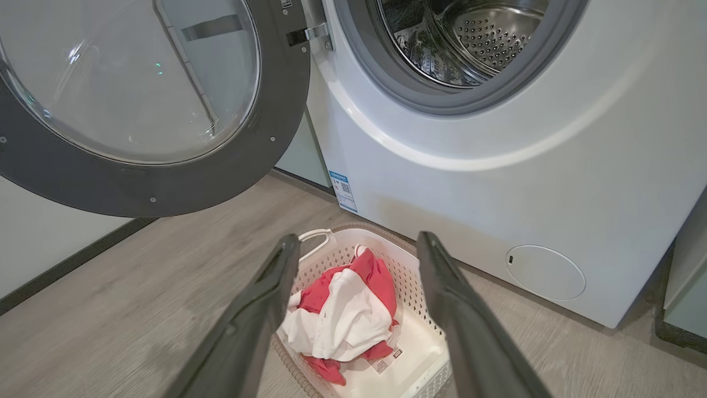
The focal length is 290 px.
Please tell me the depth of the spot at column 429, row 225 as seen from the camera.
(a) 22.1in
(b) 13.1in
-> (a)
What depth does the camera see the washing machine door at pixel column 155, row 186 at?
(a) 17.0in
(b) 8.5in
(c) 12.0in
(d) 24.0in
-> (a)
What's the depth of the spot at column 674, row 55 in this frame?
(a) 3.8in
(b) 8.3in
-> (b)
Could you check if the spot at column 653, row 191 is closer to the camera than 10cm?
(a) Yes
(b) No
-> (b)
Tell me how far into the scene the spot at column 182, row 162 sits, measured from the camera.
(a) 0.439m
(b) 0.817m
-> (a)
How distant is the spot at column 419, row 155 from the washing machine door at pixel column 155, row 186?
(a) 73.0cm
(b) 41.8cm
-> (b)
